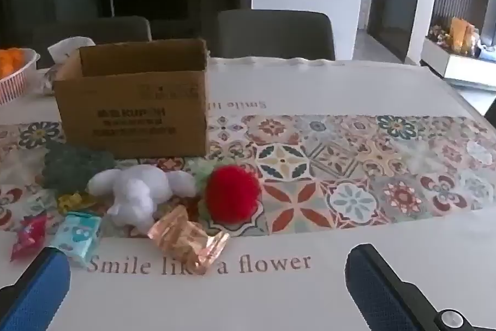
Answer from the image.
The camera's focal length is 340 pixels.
Slicing the image top to bottom at a point between the white plush toy seen at x=139, y=188 and the red pompom seen at x=233, y=190, would the red pompom seen at x=233, y=190 be in the left or right half?
Right
In a horizontally flipped copy of this photo, which side of the white plush toy seen at x=139, y=188 would the red pompom seen at x=233, y=190 be on: left or right?
Left
Is it a mistake to try to cover the red pompom seen at x=233, y=190 with a cloth cut exactly to the outline of the cardboard box seen at x=136, y=99?
No
If one were laid flat on top of the other, which could end up completely hidden from above, the cardboard box seen at x=136, y=99 or the red pompom seen at x=233, y=190?
The red pompom
